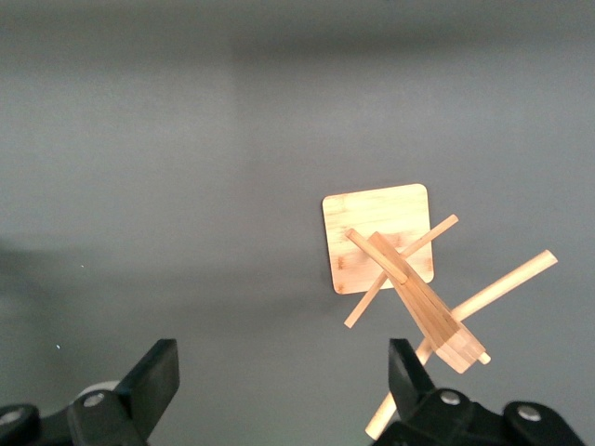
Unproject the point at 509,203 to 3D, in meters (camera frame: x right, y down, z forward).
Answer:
(0.326, -0.032, 0.557)

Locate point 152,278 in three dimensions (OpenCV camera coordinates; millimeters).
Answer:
(-246, 90, 596)

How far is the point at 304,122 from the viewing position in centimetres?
54.6

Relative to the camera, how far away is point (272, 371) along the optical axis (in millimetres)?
617

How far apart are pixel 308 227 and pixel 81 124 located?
390 mm

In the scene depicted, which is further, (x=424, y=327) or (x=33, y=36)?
(x=33, y=36)

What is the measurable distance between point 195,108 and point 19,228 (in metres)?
0.358

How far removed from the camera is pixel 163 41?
534 mm

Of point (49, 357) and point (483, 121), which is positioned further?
point (49, 357)

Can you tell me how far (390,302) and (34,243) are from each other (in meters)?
0.598

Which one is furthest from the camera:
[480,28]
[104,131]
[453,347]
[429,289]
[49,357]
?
[49,357]

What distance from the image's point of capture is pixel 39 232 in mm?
589

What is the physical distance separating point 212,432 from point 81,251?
391 millimetres

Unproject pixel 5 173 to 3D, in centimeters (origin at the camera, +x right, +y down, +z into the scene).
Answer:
(-47.6, -8.3, 57.5)

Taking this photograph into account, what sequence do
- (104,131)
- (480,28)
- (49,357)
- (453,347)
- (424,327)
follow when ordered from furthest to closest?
(49,357), (104,131), (480,28), (424,327), (453,347)

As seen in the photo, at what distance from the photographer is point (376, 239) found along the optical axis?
537 mm

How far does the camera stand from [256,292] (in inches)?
23.39

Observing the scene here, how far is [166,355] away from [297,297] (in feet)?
1.518

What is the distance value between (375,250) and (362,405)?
0.417m

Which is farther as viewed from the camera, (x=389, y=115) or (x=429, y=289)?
(x=389, y=115)

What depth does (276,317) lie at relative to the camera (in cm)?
60.1

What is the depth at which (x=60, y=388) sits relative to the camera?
2.082 ft

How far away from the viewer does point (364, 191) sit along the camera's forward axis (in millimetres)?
550
